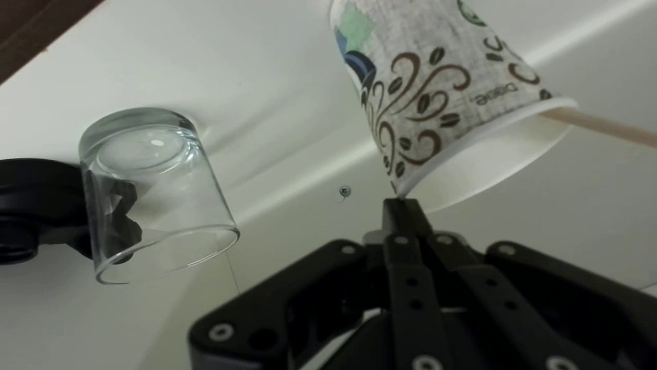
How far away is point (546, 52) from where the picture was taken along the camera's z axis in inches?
14.49

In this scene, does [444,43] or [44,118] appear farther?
[44,118]

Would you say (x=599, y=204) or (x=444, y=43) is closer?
(x=444, y=43)

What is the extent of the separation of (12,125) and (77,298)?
0.479ft

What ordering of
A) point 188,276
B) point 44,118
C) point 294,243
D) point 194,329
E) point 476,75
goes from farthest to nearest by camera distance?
point 294,243, point 188,276, point 44,118, point 476,75, point 194,329

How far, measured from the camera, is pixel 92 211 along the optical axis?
0.212 m

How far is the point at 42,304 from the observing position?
0.848 ft

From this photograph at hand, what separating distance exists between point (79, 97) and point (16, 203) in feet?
0.254

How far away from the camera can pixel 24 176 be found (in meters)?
0.218

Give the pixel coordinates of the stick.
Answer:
(605, 126)

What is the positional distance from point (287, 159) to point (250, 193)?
7.0 cm

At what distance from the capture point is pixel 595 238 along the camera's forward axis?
0.337 metres

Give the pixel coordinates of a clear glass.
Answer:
[160,195]

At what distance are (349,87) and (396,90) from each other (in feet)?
0.458

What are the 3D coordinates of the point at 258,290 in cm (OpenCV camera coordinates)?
(-1.9, 2.8, 10.1)

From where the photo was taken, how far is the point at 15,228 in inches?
8.62

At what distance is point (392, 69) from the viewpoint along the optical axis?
0.168 m

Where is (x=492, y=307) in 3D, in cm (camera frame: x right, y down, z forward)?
(3.8, 2.8, 8.9)

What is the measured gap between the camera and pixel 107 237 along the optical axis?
0.198 m
